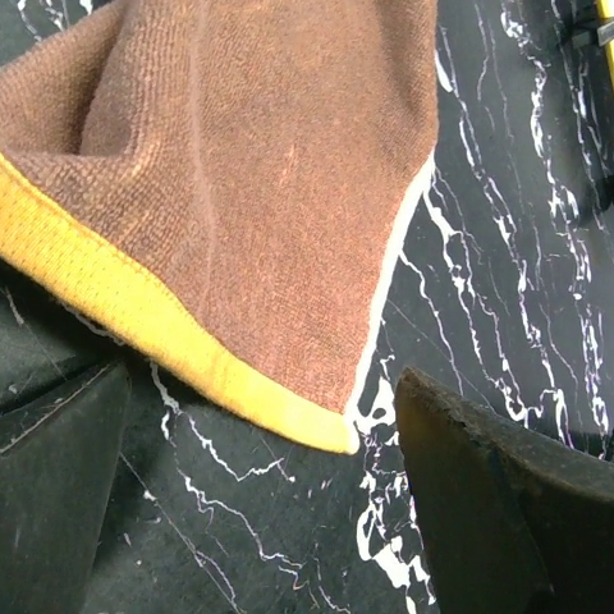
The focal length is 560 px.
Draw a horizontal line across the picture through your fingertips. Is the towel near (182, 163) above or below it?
Above
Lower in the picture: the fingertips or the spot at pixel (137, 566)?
The spot at pixel (137, 566)
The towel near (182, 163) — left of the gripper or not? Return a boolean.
True
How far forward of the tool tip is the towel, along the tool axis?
1 in
